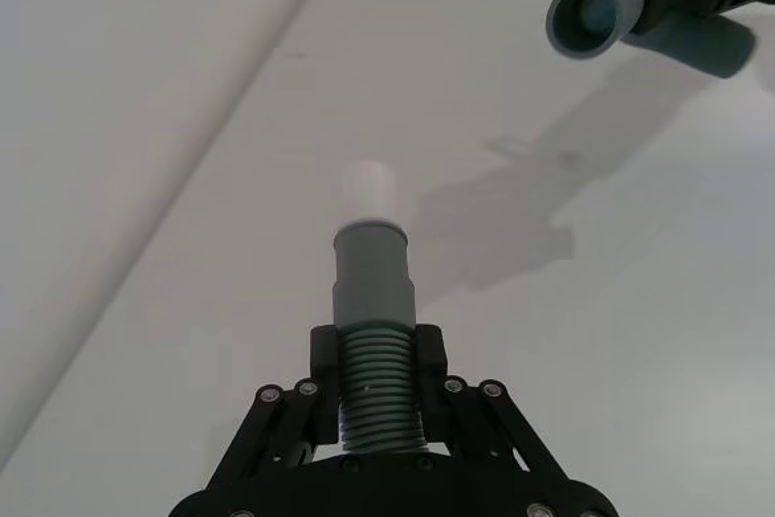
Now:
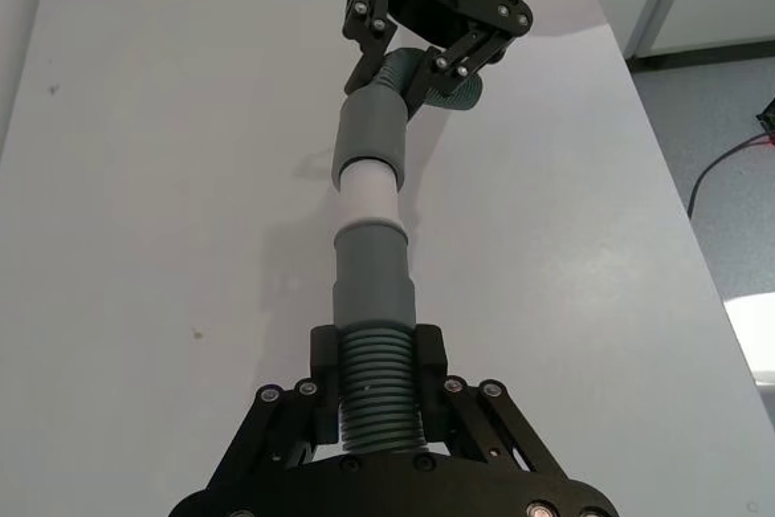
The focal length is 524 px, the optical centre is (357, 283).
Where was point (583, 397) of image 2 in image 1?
[757, 471]
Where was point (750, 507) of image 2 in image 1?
out of view
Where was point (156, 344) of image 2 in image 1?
[328, 276]
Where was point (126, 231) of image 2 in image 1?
[330, 181]
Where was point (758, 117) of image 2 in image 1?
out of view
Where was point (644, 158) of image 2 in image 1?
out of view
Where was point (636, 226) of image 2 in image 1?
out of view
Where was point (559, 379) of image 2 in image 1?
[731, 443]
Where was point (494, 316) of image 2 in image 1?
[668, 356]
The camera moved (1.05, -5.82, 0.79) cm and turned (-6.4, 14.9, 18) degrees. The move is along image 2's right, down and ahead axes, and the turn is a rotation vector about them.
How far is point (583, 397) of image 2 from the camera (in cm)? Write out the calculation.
Match in image 1: (757, 471)
Lens distortion: small
With the camera's turn undone = (757, 471) rotated by (6.4, -14.9, -18) degrees = (592, 295)
Parallax in y = 295 - 397 = -102 px
Pixels from centre = 295 - 283 = 12 px
Depth = (focal length · move down - pixels from centre · move ahead) / parallax = (524 · (-5.82) - 12 · 0.79) / (-102) = (-3049.68 - 9.48) / (-102) = -3059.16 / (-102) = 30.0 cm
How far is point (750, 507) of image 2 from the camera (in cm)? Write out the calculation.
Match in image 1: out of view, so can't triangulate
Depth by eye ≈ 27.2 cm
